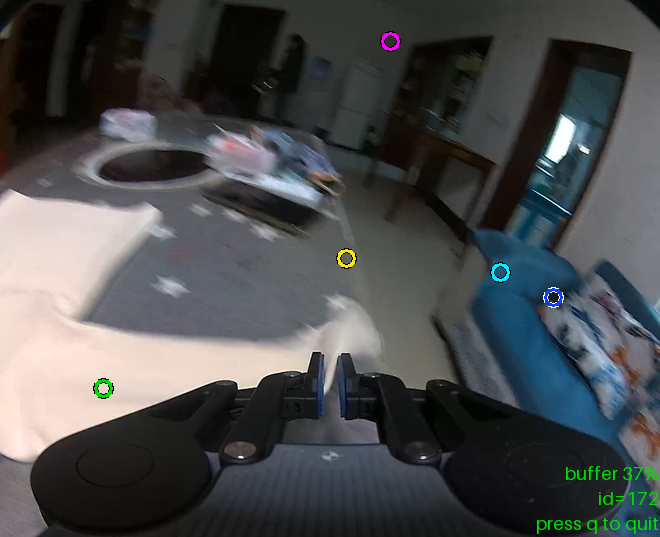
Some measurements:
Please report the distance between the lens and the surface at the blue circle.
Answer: 1.154 m from the camera.
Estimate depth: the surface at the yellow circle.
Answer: Somewhere near 0.336 m.
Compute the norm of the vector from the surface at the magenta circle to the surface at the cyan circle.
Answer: Close to 4.450 m.
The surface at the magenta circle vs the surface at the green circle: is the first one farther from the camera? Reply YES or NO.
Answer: YES
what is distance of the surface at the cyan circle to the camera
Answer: The depth is 1.036 m.
